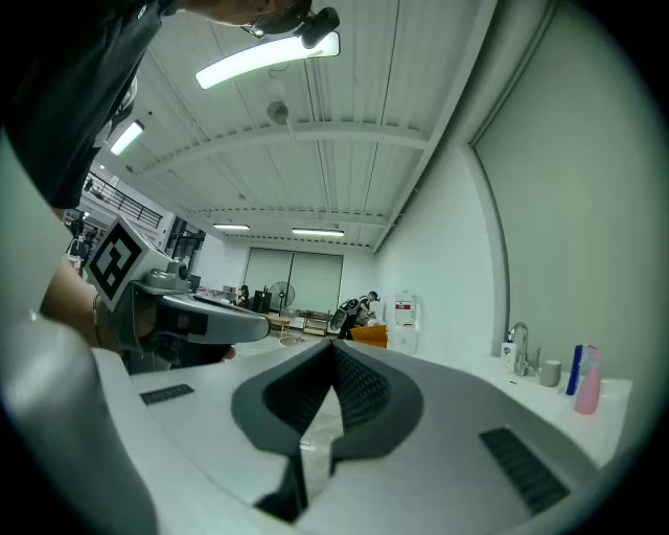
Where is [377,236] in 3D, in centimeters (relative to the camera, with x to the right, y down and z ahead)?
(108.9, -71.7, 391.5)

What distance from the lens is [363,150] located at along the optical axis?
1.64m

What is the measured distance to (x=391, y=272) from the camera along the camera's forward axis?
3.04 m

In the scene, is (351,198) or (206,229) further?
(206,229)

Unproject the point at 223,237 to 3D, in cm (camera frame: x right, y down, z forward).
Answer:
(-357.0, -86.1, 437.4)

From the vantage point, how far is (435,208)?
148.2cm

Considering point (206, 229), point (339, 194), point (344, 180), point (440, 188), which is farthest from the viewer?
point (206, 229)

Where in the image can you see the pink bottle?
[590,381]

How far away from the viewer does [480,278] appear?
824 millimetres

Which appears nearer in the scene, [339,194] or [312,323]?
[339,194]

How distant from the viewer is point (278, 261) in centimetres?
466.1

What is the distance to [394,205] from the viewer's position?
2.51 meters

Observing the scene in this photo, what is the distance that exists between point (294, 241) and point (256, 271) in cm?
150.2

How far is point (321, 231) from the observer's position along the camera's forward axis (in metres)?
3.27

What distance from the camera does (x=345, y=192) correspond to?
96.66 inches

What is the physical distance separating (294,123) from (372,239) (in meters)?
3.27

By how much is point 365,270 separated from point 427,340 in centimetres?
323.1

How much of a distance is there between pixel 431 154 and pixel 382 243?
2946mm
